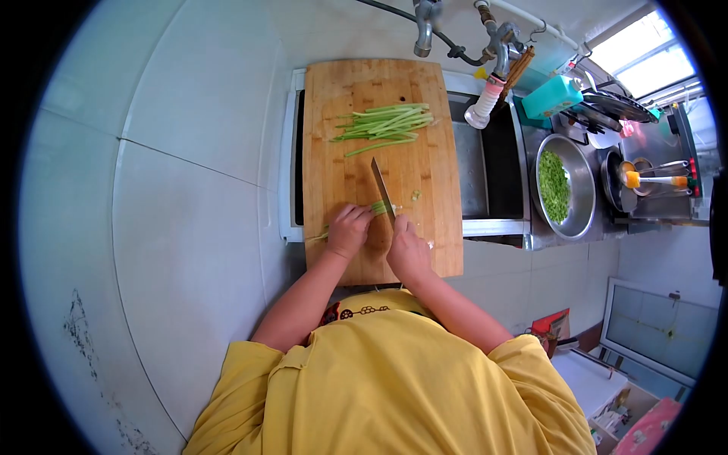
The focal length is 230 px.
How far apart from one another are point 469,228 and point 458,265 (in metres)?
0.102

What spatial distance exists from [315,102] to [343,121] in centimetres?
9.1

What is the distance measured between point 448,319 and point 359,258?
0.237 metres

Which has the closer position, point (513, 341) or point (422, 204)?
point (513, 341)

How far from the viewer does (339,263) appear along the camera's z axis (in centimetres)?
42.3

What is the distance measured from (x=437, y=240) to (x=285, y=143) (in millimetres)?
422

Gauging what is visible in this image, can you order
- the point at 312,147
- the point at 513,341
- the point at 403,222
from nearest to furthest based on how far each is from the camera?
the point at 513,341 < the point at 403,222 < the point at 312,147

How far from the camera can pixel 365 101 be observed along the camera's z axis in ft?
1.622

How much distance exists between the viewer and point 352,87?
1.622ft

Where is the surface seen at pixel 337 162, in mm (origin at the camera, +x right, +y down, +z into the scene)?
(-84, -145, 496)

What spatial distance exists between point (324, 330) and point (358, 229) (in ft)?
0.606

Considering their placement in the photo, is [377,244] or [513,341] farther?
[377,244]

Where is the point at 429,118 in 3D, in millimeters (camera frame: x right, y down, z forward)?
(126, -257, 495)

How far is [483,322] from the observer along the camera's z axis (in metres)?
0.326

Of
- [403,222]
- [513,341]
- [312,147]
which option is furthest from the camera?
[312,147]

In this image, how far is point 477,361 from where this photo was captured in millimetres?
204

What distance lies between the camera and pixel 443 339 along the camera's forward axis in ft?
0.824

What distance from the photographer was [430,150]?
0.511 metres

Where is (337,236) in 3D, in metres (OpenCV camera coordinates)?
(-0.072, 0.016, 0.434)

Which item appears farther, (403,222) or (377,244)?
(377,244)

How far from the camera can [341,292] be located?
59.0 centimetres

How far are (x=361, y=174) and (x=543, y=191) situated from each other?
51.4 centimetres

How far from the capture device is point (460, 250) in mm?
522
